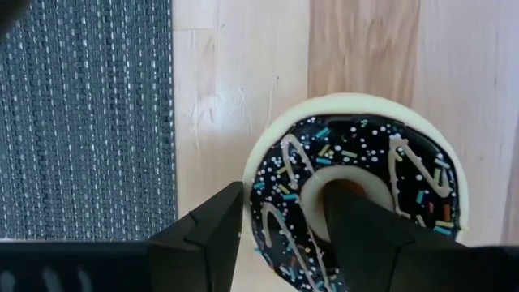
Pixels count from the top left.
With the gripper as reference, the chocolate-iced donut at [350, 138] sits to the right.
